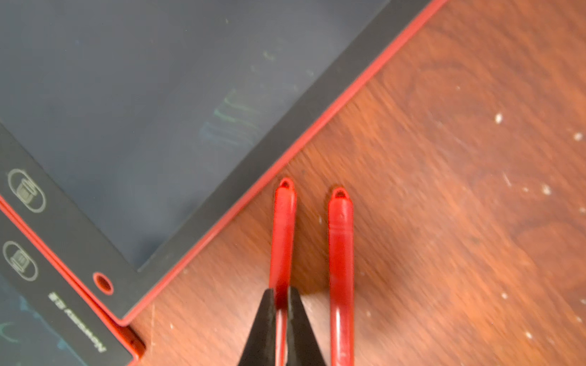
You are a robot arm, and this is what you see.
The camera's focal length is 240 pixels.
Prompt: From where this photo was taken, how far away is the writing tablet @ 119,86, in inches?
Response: 3.4 in.

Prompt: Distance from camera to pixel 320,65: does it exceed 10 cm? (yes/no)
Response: No.

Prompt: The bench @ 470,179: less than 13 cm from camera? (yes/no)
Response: Yes.

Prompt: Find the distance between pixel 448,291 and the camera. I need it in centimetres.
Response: 9.4 cm.

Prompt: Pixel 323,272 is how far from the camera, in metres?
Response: 0.096 m.

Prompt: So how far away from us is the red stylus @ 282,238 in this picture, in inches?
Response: 3.5 in.

